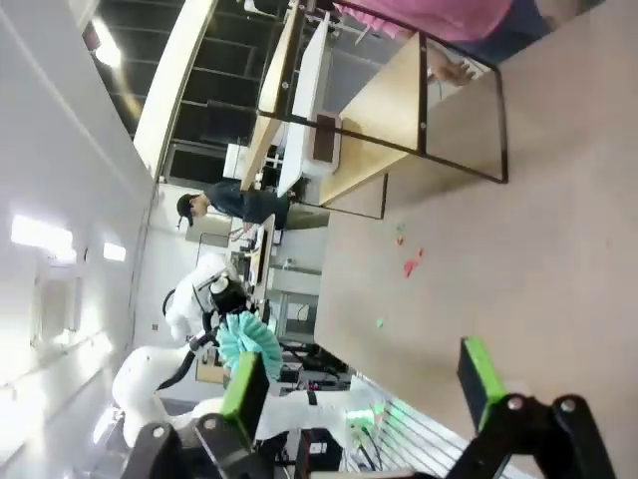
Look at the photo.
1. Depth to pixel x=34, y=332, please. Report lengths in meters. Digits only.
2.270
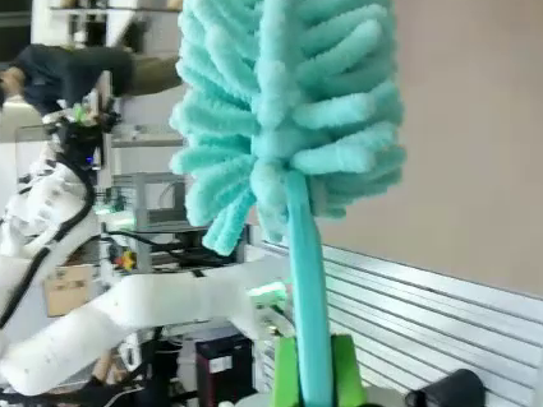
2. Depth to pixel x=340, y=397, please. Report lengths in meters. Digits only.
0.111
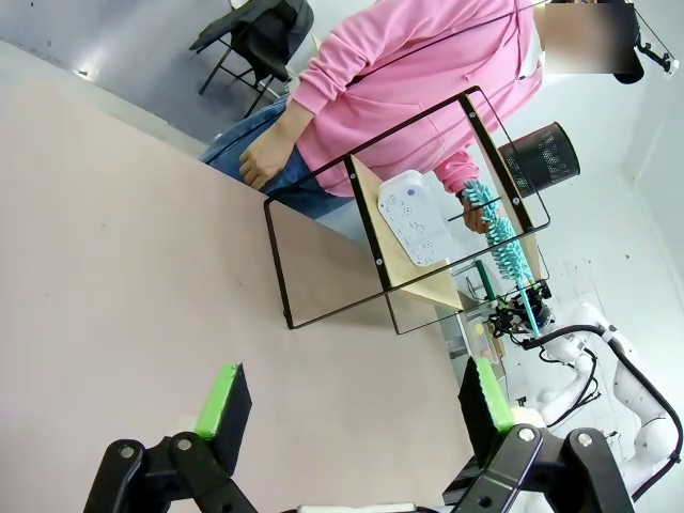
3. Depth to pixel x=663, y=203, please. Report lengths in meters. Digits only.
2.894
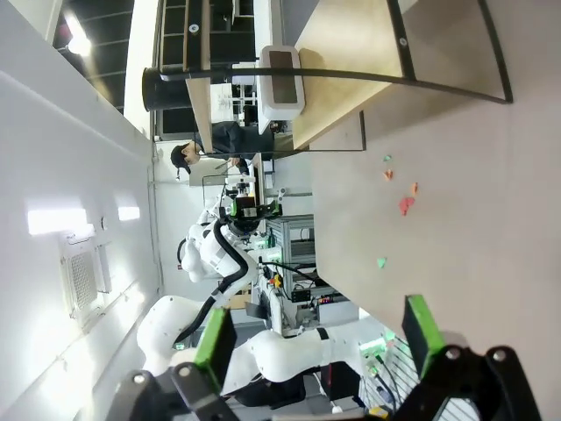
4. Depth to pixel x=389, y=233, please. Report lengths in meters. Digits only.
0.581
